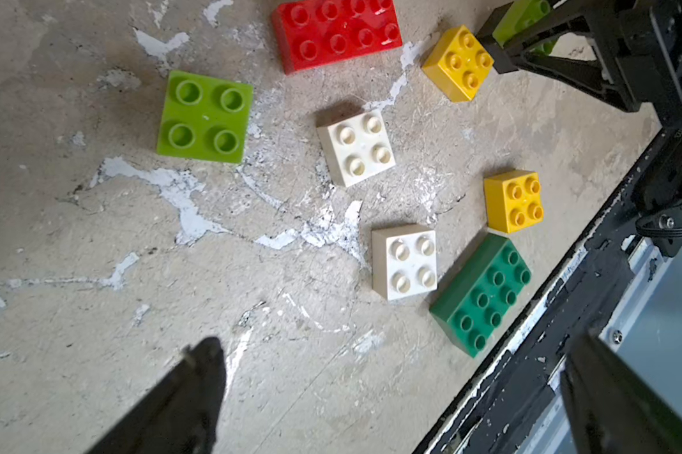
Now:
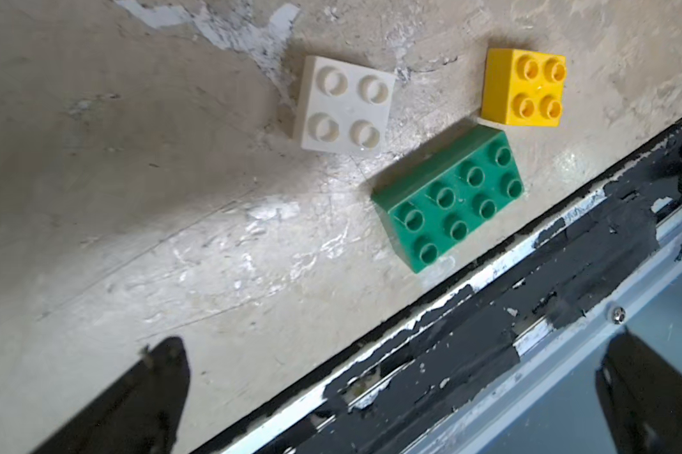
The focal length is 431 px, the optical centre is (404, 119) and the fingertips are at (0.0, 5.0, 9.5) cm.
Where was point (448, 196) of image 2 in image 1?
[483, 297]
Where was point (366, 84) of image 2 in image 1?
[420, 244]
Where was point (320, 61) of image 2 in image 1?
[389, 238]
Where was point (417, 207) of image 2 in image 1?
[466, 312]
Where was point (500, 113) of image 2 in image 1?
[503, 225]
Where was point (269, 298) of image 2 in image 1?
[378, 406]
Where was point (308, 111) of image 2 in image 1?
[388, 274]
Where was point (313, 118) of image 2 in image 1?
[392, 278]
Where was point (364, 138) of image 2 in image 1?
[425, 278]
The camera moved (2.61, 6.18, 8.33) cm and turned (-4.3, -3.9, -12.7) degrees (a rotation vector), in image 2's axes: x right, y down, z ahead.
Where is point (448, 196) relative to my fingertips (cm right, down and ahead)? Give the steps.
In image 1: (483, 297)
Lens distortion: small, but non-square pixels can throw off triangulation
Depth ≈ 18.5 cm
Right of the camera ≈ 1.9 cm
Down from the camera ≈ 3.1 cm
From the fingertips = (right, down, depth) - fingertips = (1.9, 3.1, 18.5) - (0.0, 5.0, 9.5) = (1.9, -1.9, 9.0) cm
Between the fingers? no
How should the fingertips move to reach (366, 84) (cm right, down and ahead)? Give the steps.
In image 1: (420, 244)
Lens distortion: small, but non-square pixels can throw off triangulation
Depth ≈ 15.9 cm
Right of the camera = (x - centre x) * depth / focal length = (366 - 404) * 15.9 / 431 = -1.4 cm
Down from the camera = (y - centre y) * depth / focal length = (84 - 119) * 15.9 / 431 = -1.3 cm
From the fingertips = (right, down, depth) - fingertips = (-1.4, -1.3, 15.9) - (0.0, 5.0, 9.5) = (-1.4, -6.3, 6.4) cm
Between the fingers? no
